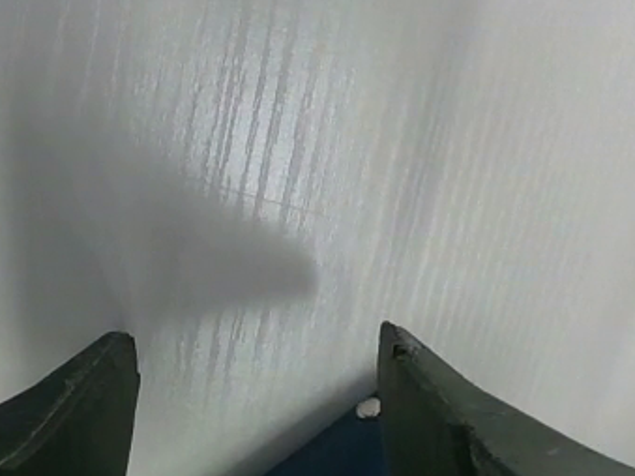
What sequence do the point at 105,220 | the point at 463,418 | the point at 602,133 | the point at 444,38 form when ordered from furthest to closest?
the point at 602,133 → the point at 444,38 → the point at 105,220 → the point at 463,418

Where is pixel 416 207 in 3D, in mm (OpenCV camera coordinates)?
(22, -7, 169)

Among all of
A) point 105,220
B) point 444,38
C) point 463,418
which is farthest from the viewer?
point 444,38

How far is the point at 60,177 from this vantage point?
0.429 feet

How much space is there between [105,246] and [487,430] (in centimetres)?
8.1

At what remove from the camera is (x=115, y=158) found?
0.441ft

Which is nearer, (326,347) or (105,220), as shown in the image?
(105,220)

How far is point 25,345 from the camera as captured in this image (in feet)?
0.45

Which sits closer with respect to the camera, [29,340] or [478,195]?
[29,340]

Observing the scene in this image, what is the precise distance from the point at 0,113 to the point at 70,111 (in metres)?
0.01

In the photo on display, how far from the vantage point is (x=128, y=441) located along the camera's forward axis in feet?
0.45

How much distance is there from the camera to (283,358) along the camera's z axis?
166 mm

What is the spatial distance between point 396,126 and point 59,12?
0.07 metres

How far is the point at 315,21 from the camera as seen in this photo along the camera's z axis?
144mm

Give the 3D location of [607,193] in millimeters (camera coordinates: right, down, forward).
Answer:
(74, -11, 194)

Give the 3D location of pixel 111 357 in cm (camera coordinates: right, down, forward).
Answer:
(-3.5, 2.0, 12.3)

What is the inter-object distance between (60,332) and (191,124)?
48 mm

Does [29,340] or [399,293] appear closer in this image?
[29,340]

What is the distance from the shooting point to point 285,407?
0.17 meters

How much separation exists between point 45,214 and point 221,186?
1.37 inches

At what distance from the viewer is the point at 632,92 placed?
18.7cm

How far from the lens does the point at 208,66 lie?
0.14m

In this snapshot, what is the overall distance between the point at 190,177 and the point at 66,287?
3.2 cm
